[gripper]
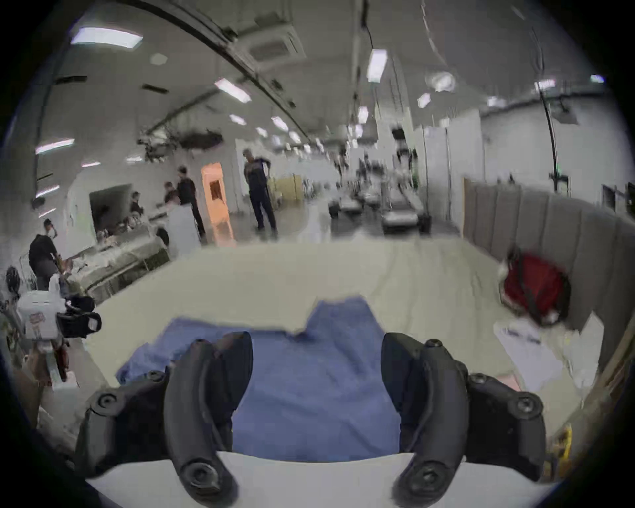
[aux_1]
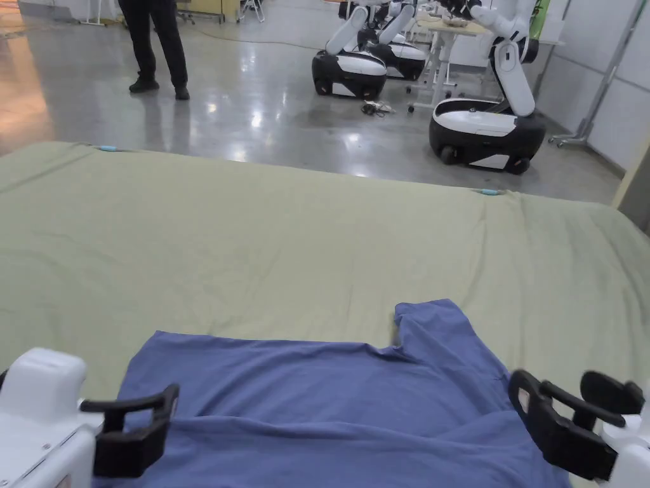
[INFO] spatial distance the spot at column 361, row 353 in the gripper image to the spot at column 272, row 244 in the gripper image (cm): 100
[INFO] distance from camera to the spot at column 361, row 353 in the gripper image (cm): 35
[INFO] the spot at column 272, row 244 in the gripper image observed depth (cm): 123
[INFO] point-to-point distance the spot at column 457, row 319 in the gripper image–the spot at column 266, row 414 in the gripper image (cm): 51
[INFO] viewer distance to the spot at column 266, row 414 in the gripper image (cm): 24
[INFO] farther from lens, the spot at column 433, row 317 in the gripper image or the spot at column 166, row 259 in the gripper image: spot at column 166, row 259 in the gripper image
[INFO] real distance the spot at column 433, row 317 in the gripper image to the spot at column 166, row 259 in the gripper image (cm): 258
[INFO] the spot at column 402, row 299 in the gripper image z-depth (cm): 53
